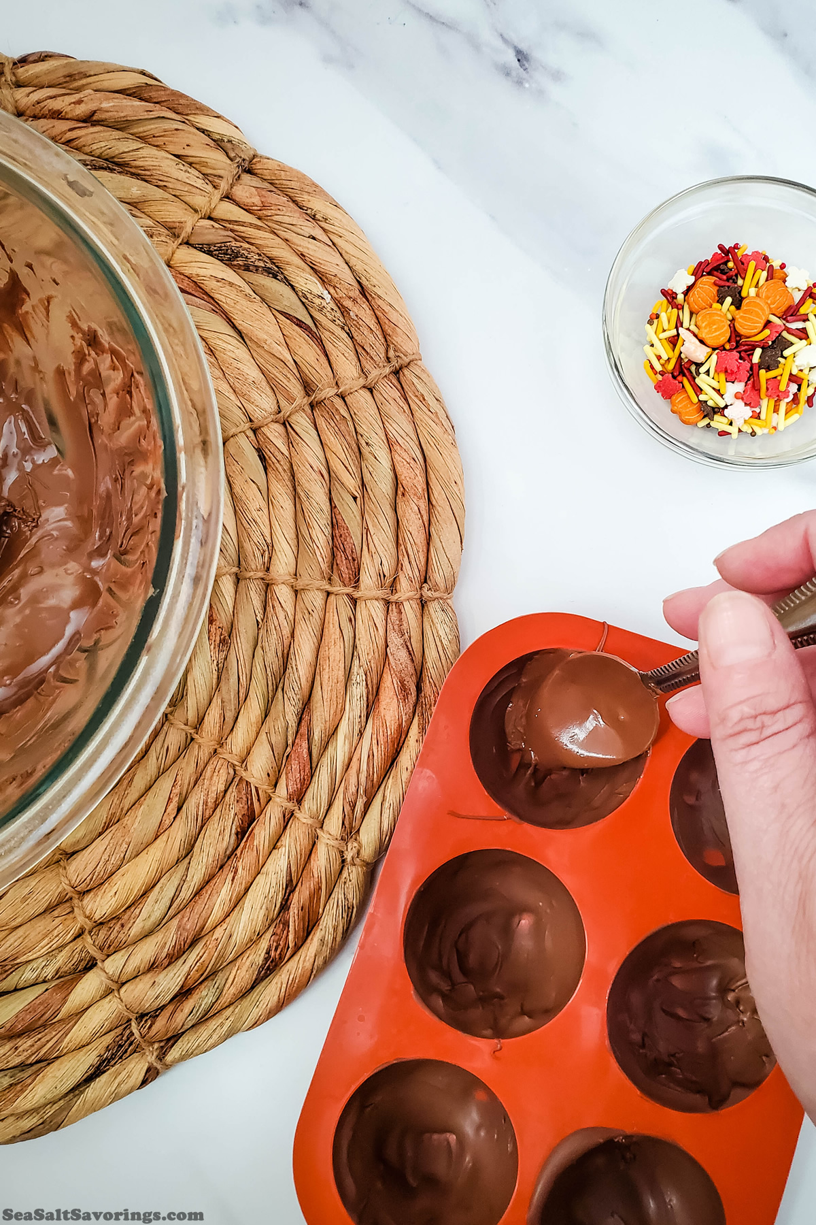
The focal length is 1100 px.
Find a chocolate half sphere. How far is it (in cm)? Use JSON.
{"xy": [494, 943], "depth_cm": 38.0}
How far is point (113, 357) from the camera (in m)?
0.288
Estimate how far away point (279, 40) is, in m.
0.416
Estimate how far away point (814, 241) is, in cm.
43.8
